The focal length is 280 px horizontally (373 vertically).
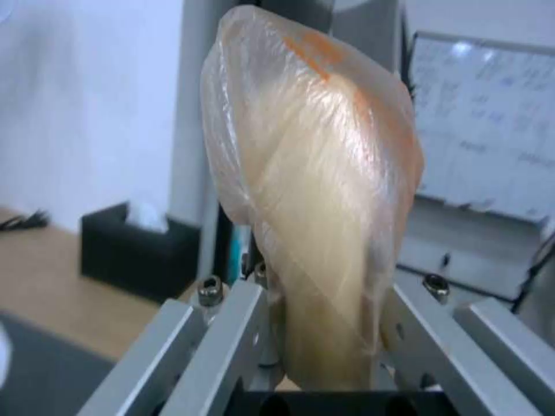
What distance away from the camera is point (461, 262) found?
8.577ft

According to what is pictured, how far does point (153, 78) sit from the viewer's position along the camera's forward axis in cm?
62.5

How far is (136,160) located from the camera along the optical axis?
26.10 inches

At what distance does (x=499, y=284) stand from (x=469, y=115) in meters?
1.223

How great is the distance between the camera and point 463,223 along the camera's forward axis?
2.555 meters

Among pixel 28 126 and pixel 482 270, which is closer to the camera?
pixel 28 126

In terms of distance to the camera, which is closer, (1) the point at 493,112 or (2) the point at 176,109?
(2) the point at 176,109

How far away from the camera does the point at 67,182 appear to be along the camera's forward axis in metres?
0.709

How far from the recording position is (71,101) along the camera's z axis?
677 mm

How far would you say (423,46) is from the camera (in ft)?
7.428

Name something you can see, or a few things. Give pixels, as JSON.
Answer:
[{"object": "small clear bag", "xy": [315, 190]}]

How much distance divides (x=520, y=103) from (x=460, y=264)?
3.655 feet

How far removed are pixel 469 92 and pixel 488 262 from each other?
1.175m

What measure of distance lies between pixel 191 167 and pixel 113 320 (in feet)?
1.149

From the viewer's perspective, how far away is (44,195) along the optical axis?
0.720 m

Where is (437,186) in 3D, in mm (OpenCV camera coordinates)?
(1350, -124, 2395)

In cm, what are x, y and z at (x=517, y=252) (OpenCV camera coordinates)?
(210.9, 31.1, 248.9)

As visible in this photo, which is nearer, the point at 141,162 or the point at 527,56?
the point at 141,162
